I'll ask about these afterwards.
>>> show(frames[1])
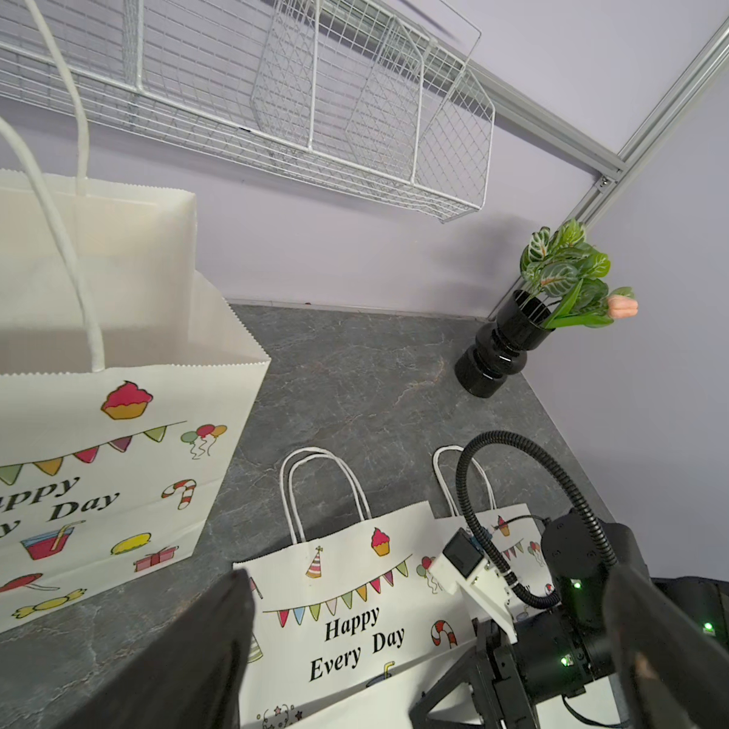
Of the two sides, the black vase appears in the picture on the right.
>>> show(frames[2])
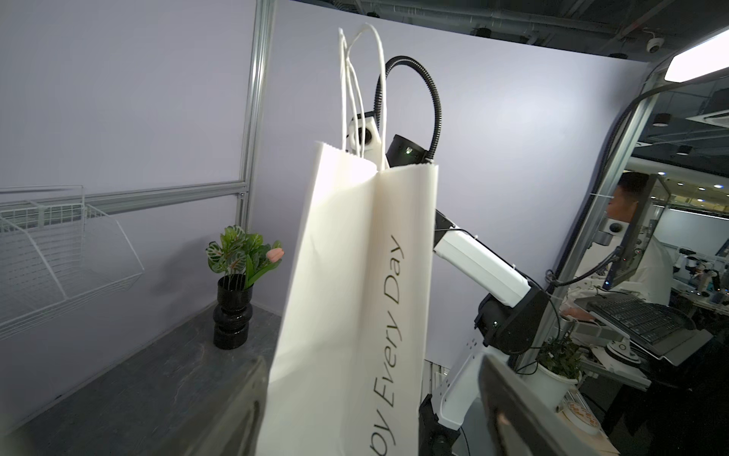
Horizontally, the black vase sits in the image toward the left.
